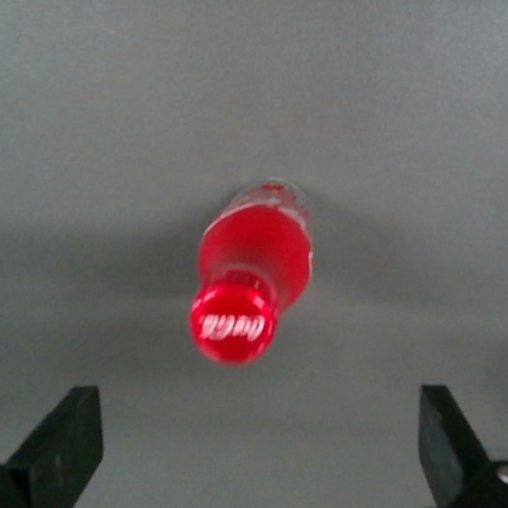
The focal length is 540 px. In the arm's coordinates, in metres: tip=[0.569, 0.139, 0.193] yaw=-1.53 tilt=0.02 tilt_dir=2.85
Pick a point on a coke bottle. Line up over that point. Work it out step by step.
Coke bottle: at (256, 254)
Where the gripper would land: (259, 366)
Error right in the image ~ -0.003 m
Error up in the image ~ 0.029 m
Image right, in the arm's axes = (cos(yaw), sin(yaw)) = (cos(-1.53), sin(-1.53)) = (0.041, -0.999)
Image up, in the arm's axes = (-sin(yaw), cos(yaw)) = (0.999, 0.041)
Move = error right * image right + error up * image up = -0.003 * (0.041, -0.999) + 0.029 * (0.999, 0.041) = (0.029, 0.004) m
Target = tip + move = (0.569, 0.139) + (0.029, 0.004) = (0.598, 0.143) m
Length of the move = sqrt(0.029**2 + 0.004**2) = 0.029 m
Lined up to begin with (within 0.02 m)? 0.029 >= 0.02, so no
